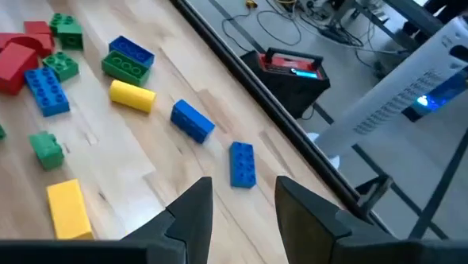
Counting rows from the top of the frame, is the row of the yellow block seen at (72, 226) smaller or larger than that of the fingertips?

larger

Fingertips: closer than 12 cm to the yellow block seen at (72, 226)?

no

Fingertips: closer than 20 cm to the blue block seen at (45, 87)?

no

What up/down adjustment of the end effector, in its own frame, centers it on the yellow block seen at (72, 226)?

10.7 cm down

